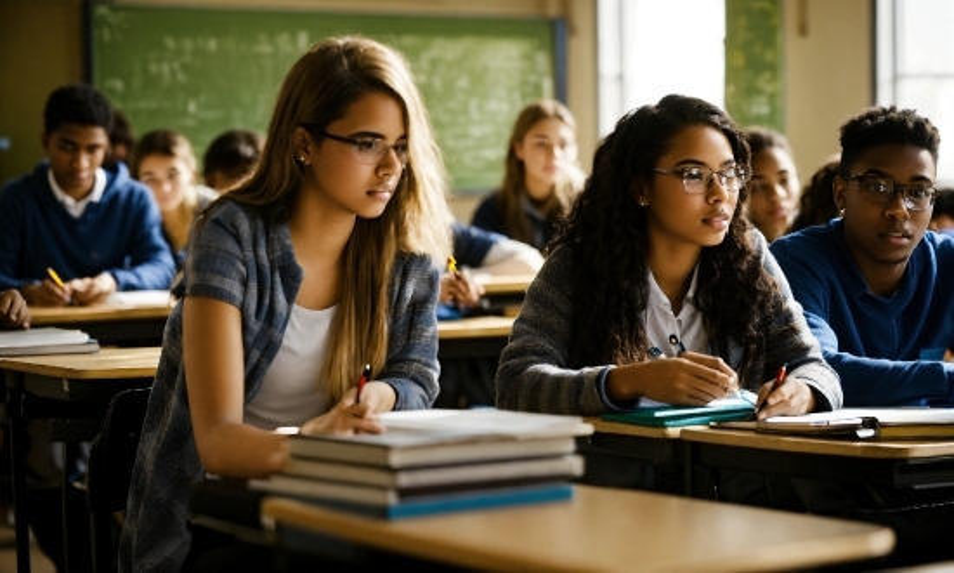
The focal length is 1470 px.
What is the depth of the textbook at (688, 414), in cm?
237.9
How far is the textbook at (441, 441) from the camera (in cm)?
154.9
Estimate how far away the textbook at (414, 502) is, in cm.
153.0
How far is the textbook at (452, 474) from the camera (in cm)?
154.0
